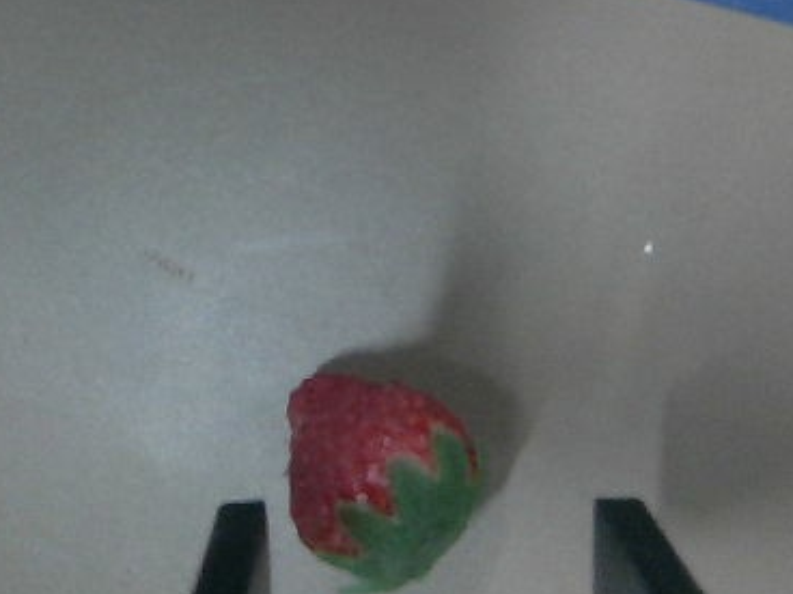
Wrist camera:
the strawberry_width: 30 millimetres.
